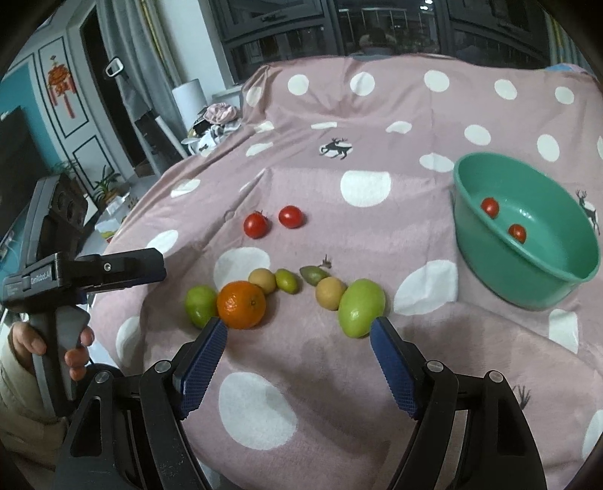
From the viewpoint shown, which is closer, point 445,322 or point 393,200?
point 445,322

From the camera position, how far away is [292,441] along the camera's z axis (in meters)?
0.129

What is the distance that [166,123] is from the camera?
1135mm

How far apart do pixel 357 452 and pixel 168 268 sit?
259 millimetres

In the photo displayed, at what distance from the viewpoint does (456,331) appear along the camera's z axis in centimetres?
12.8

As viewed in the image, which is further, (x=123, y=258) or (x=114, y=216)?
(x=114, y=216)

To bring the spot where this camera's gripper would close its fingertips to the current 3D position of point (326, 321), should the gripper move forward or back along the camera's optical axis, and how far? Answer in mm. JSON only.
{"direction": "forward", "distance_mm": 66}

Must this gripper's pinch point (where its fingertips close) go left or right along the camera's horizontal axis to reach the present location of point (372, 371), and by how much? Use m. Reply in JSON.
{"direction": "right", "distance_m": 0.050}

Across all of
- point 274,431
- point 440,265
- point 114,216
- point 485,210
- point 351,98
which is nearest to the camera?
point 274,431

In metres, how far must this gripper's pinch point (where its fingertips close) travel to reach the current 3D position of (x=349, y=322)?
0.054

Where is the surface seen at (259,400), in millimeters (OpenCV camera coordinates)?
(-28, 100, 141)

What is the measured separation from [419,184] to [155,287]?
1.137ft

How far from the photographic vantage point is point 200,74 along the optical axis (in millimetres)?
991

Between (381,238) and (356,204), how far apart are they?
7.2cm

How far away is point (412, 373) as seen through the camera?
6.5 cm

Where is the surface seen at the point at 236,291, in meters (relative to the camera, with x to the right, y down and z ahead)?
(-0.053, 0.028, 0.191)

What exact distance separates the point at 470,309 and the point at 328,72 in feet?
2.142

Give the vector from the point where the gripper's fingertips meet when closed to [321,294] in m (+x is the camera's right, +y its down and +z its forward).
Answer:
(0.018, -0.005, 0.069)

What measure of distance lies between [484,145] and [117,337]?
0.747 meters

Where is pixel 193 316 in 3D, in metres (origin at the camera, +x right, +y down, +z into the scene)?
(-0.096, 0.053, 0.192)

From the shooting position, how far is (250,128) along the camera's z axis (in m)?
0.599

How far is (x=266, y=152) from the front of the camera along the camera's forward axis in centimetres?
47.0

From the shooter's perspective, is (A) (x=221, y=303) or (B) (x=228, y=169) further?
(B) (x=228, y=169)

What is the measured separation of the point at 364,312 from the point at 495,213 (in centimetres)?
23.6

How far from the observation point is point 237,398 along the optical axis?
14.9 cm

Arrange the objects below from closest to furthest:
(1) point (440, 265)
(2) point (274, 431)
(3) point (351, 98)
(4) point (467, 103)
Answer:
(2) point (274, 431)
(1) point (440, 265)
(4) point (467, 103)
(3) point (351, 98)

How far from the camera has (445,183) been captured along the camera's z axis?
0.805ft
